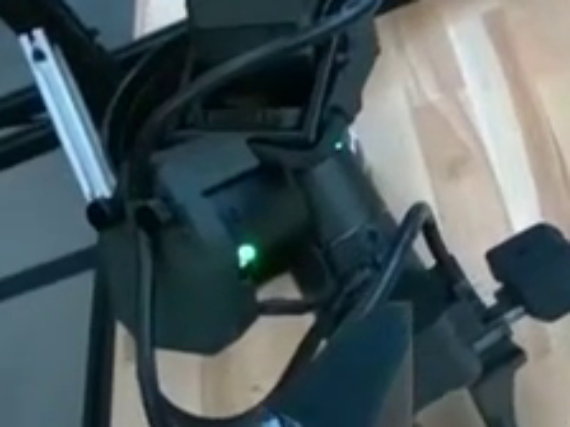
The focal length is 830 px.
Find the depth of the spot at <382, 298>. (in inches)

13.7in.

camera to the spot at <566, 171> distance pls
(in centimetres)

49.0cm.

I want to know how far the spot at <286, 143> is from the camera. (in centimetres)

33.9cm.

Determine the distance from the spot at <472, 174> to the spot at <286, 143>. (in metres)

0.219m.

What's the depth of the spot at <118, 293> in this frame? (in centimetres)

33.7cm.

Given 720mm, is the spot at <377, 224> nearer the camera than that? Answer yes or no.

Yes.

